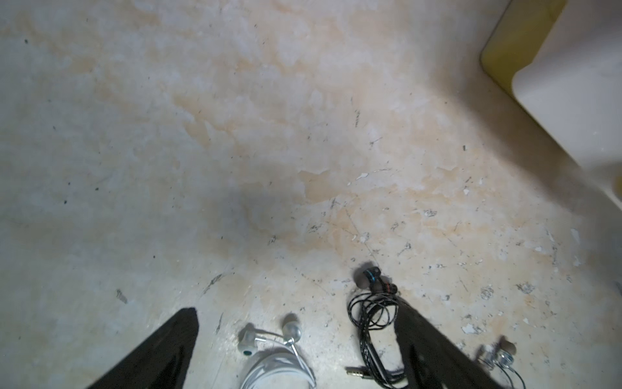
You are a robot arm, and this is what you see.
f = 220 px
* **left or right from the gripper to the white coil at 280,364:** left
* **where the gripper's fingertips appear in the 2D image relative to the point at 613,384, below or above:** above
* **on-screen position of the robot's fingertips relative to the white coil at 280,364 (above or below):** above
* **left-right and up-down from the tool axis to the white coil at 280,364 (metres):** 0.016 left; 0.100 down
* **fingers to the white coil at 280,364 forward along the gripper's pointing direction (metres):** 0.034
